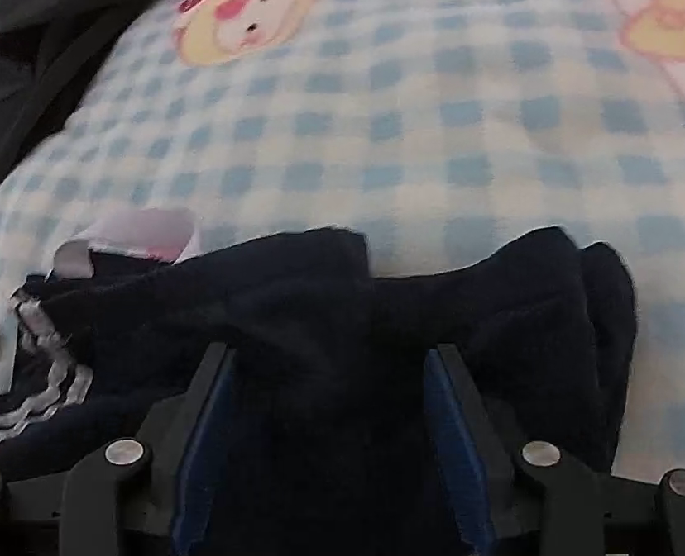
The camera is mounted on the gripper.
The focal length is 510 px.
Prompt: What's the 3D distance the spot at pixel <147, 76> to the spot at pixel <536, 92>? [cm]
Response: 24.0 centimetres

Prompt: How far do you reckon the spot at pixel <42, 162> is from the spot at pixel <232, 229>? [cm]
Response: 17.3 centimetres

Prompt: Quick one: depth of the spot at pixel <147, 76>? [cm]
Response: 29.1 centimetres

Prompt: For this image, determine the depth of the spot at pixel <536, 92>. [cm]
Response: 16.8 centimetres

